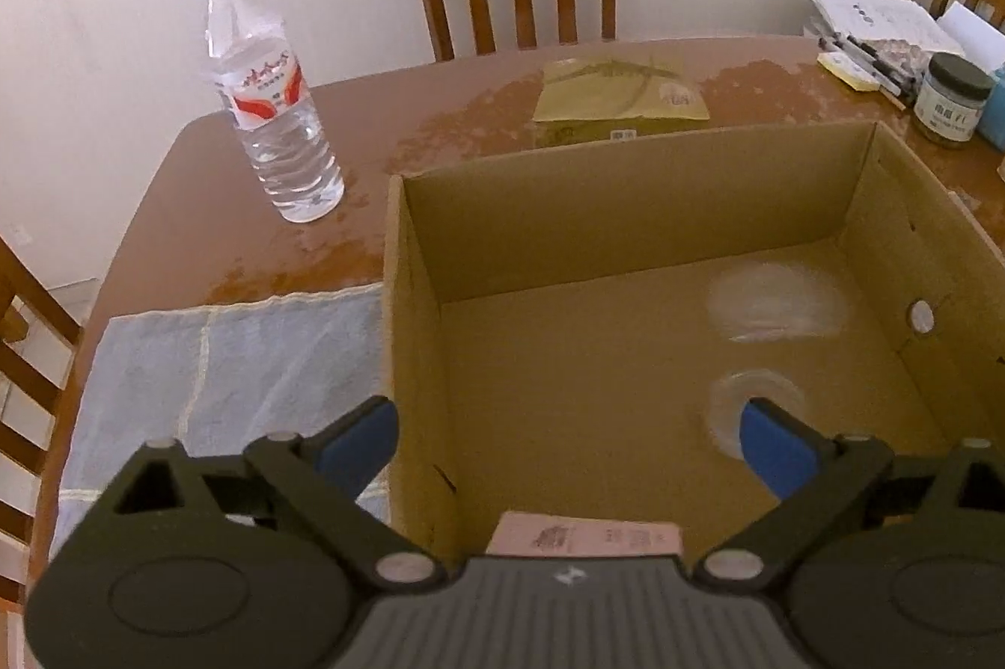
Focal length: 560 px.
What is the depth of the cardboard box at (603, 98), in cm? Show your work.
Physical span ≈ 12.2 cm
Endpoints: (537, 104), (696, 91)
Span in the image = √((696 - 537)² + (104 - 91)²) = 160 px
Depth = focal length · physical span / span in the image = 560 · 12.2 / 160 = 42.7 cm
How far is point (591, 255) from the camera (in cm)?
33.4
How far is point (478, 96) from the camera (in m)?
0.516
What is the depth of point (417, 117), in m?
0.496
